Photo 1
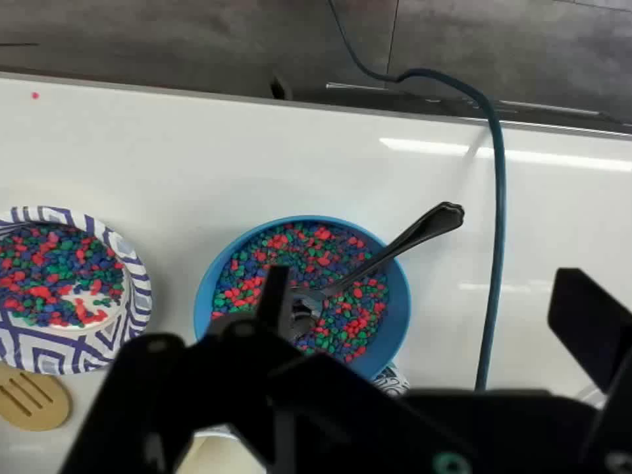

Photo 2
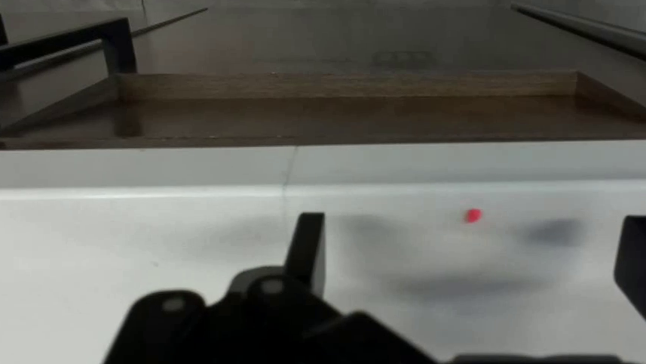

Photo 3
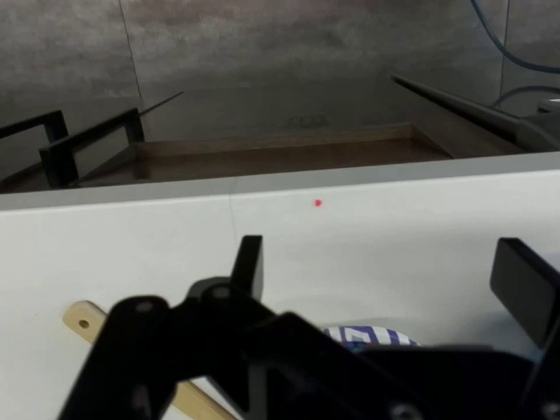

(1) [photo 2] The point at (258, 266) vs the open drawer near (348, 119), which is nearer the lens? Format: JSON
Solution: {"answer": "point at (258, 266)"}
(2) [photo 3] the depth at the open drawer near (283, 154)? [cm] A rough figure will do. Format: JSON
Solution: {"answer_cm": 49}
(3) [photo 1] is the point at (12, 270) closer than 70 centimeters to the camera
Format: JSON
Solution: {"answer": true}
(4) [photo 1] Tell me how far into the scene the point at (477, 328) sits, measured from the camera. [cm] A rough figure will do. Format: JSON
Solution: {"answer_cm": 50}
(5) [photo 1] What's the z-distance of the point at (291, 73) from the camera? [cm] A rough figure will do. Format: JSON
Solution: {"answer_cm": 118}
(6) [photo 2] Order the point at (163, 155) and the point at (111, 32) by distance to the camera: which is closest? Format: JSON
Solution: {"answer": "point at (163, 155)"}
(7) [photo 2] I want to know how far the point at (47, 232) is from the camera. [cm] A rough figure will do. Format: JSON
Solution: {"answer_cm": 18}
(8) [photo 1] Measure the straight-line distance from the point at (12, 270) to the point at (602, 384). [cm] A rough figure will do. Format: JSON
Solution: {"answer_cm": 42}
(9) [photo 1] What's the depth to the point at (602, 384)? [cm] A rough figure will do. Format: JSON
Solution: {"answer_cm": 13}
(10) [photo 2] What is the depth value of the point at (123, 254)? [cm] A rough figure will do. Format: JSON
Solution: {"answer_cm": 18}
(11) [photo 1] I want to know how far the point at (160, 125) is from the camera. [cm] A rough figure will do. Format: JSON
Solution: {"answer_cm": 38}
